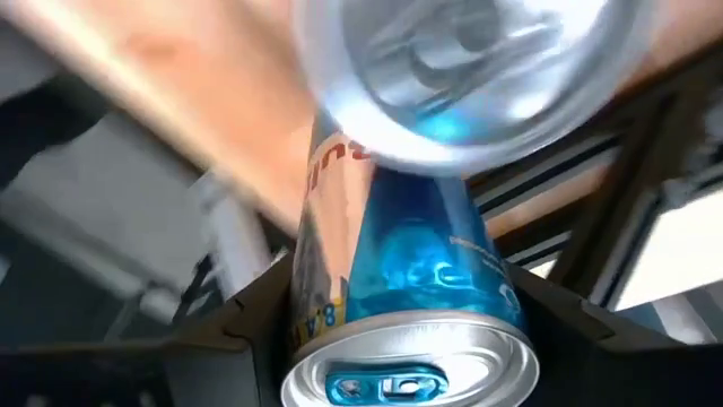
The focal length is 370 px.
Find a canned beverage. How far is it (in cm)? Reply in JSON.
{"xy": [408, 329], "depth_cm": 6.1}
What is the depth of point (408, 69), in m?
0.059
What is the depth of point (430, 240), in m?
0.069
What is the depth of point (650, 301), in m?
0.276
